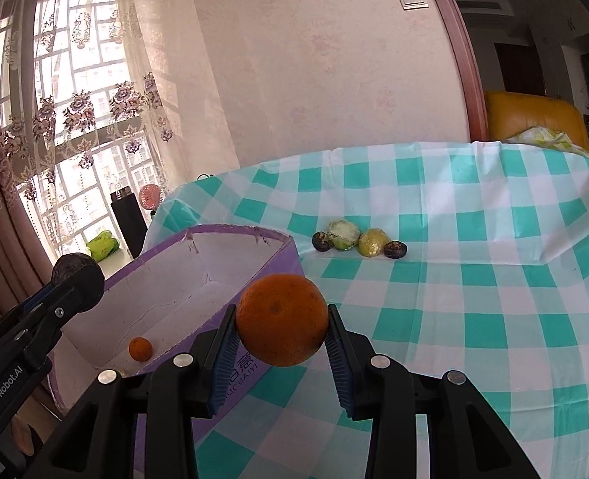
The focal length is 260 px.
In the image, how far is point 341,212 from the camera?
522 millimetres

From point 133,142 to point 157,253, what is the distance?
35.10 inches

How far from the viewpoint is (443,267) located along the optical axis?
13.94 inches

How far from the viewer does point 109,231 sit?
0.83 metres

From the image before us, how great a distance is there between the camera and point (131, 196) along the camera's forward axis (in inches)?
19.87

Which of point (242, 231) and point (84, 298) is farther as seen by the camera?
point (242, 231)

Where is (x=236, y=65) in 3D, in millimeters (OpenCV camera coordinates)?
(-221, -696, 847)

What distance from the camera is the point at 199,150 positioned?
3.280ft

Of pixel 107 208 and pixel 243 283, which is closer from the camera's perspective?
pixel 243 283

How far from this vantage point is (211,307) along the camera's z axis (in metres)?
0.40

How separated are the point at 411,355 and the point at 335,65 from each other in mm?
909

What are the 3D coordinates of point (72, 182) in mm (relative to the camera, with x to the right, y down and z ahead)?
(-915, -251, 763)

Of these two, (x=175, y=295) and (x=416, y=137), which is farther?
(x=416, y=137)

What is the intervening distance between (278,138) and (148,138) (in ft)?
2.04

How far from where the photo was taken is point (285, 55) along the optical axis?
832mm

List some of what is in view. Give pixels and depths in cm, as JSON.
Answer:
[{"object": "table", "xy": [489, 306], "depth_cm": 25.7}]

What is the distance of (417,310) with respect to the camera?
296 mm

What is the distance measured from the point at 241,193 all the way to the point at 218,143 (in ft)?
1.58
